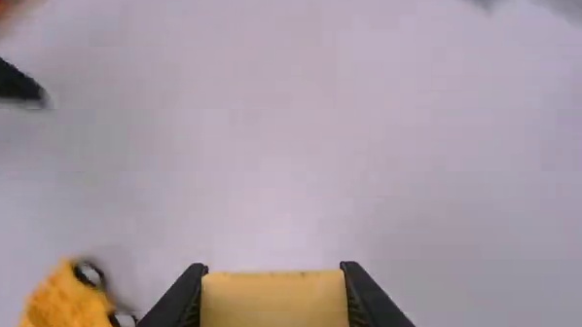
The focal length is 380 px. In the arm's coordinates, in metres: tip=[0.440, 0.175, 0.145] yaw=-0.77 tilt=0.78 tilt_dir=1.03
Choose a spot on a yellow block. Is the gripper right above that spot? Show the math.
Yellow block: pixel (275, 326)
Going straight down, the gripper lands at: (279, 284)
Offset right in the picture ≈ 0.002 m
Offset up in the picture ≈ -0.008 m
Picture right, in the arm's axes = (cos(yaw), sin(yaw)) = (cos(-0.77), sin(-0.77)) = (0.718, -0.696)
Picture up, in the arm's axes = (-sin(yaw), cos(yaw)) = (0.696, 0.718)
Move = offset right · picture right + offset up · picture up = 0.002 · (0.718, -0.696) + (-0.008) · (0.696, 0.718) = (-0.004, -0.007) m
New position = tip + move = (0.440, 0.175) + (-0.004, -0.007) = (0.436, 0.168) m
Length of the move = √((-0.004)² + (-0.007)²) = 0.008 m
Lined up (within 0.02 m)? 0.008 < 0.02, so yes
